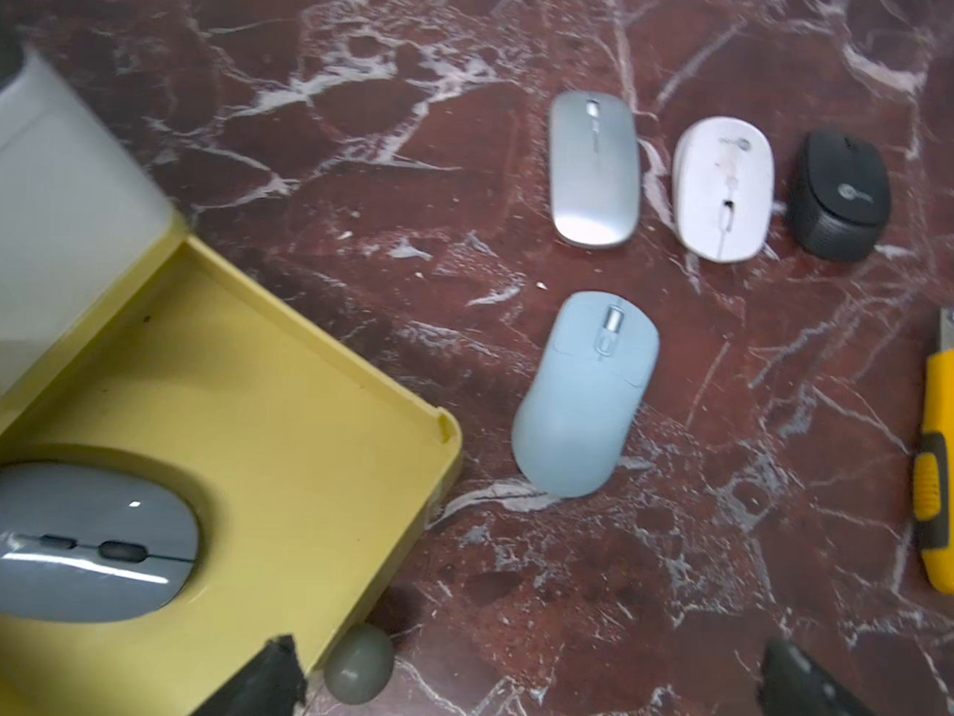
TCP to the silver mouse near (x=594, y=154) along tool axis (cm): 27.0
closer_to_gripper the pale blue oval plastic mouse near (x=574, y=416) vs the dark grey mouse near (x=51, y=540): pale blue oval plastic mouse
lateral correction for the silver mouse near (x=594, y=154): right
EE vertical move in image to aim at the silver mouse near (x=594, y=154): up
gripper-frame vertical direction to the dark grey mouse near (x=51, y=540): down
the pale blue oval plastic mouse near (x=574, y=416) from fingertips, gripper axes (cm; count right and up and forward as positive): [2.2, -3.5, 15.3]
